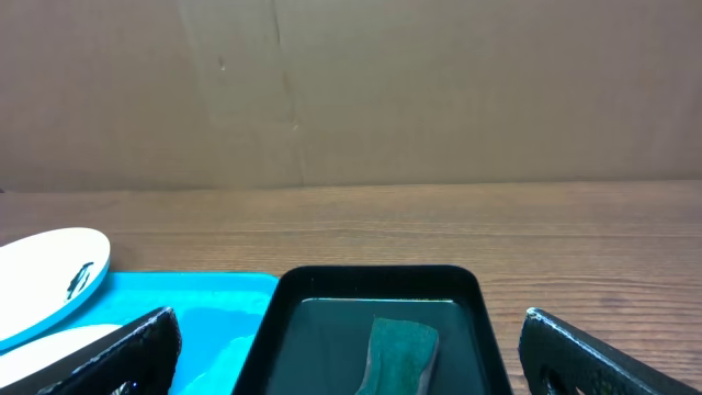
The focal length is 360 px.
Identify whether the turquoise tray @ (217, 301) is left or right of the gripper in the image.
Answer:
Hmm, left.
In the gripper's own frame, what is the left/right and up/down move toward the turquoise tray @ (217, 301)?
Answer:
It's 14.3 cm left and 19.3 cm down in the gripper's frame.
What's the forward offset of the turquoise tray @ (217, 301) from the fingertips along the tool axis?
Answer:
Roughly 23.0 cm.
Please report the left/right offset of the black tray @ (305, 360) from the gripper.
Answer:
Looks like 3.7 cm left.
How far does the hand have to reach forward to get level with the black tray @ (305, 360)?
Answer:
Around 14.6 cm forward.
